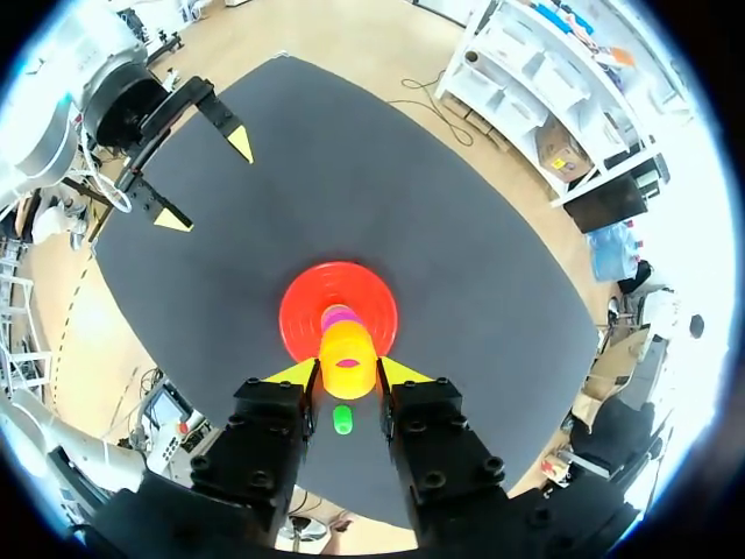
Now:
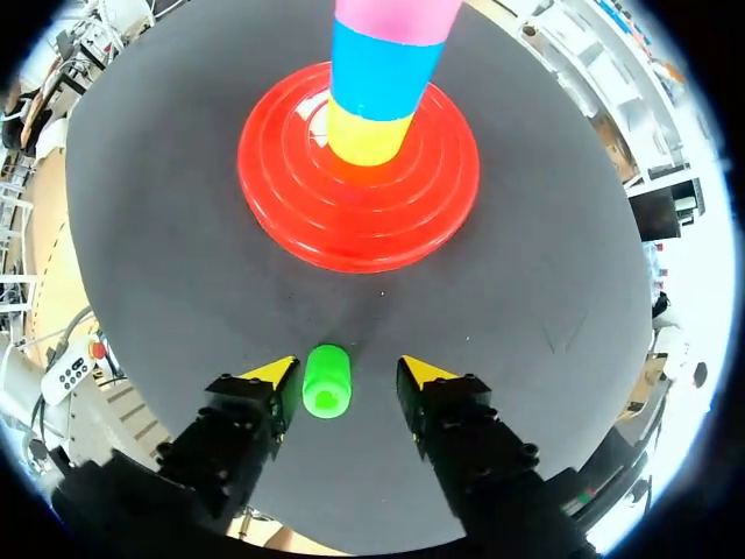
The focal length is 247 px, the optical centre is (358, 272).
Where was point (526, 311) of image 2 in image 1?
[440, 374]
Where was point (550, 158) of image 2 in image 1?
[457, 277]
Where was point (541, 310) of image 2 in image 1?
[452, 371]
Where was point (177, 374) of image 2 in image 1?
hidden
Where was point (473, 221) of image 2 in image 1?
[401, 342]
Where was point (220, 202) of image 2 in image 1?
[279, 357]
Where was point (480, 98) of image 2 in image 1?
[405, 255]
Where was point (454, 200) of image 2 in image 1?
[387, 344]
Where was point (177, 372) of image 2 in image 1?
hidden
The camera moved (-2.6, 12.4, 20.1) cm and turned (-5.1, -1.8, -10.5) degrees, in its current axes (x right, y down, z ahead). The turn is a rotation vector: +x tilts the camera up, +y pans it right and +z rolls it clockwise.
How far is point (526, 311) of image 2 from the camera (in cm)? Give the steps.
In image 1: (440, 374)
Lens distortion: too large to triangulate
Estimated depth ≈ 17.1 cm
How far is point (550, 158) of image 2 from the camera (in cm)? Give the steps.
In image 1: (457, 277)
Lens distortion: too large to triangulate
Estimated depth ≈ 17.8 cm
